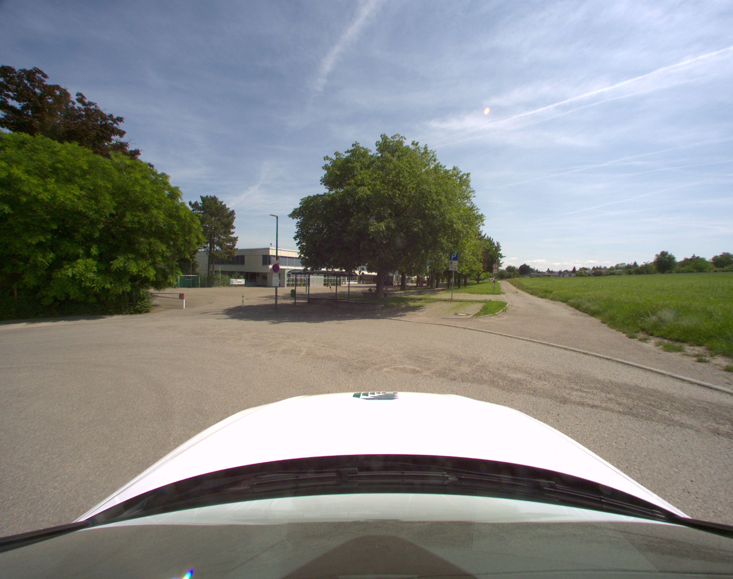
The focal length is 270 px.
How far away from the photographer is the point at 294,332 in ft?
32.1

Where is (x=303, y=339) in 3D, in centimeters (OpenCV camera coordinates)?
(-212, 157, 850)

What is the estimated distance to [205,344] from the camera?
26.2 ft

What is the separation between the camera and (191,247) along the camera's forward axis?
1778 cm

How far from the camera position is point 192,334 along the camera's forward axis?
9879mm

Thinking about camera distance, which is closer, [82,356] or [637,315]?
[82,356]

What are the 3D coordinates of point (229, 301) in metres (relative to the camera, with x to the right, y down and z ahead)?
(-12.44, 1.14, 23.97)

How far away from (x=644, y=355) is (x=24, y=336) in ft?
62.7

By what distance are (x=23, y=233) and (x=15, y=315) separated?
503 centimetres

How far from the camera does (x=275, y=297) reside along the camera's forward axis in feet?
93.0

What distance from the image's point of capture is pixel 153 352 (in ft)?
23.1

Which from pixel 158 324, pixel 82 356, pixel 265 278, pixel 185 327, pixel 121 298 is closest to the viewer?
pixel 82 356

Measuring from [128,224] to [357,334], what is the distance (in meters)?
14.3

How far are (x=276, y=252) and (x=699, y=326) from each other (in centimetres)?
5894

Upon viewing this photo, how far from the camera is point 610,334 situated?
7.94 metres

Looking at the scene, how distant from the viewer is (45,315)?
14.3 metres

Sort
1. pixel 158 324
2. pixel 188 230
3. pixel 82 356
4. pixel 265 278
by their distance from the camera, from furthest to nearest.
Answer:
pixel 265 278 > pixel 188 230 > pixel 158 324 > pixel 82 356

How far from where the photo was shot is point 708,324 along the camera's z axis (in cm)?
635

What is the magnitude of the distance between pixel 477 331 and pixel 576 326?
3.63 m

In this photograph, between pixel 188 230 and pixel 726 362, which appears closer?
pixel 726 362

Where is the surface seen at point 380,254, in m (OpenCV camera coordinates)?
(0.49, -1.88, 15.88)

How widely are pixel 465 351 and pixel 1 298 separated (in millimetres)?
21243

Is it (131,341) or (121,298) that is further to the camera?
(121,298)
